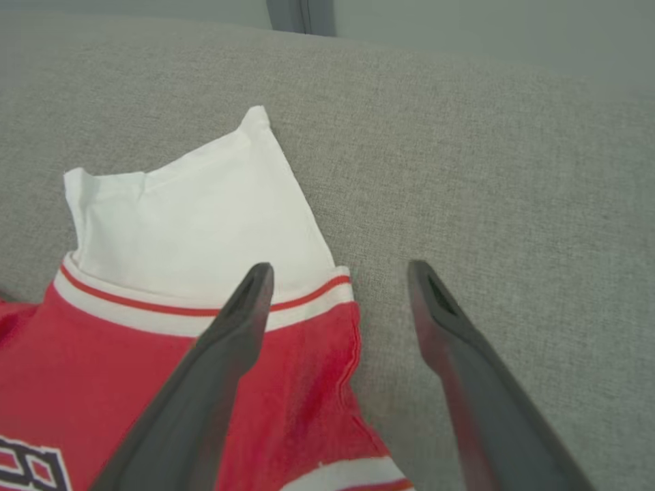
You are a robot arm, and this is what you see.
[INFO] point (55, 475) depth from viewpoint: 146 mm
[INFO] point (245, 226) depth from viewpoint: 183 mm
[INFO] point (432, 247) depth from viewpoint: 178 mm
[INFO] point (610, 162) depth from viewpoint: 193 mm
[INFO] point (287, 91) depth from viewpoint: 227 mm
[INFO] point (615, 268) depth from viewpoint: 169 mm
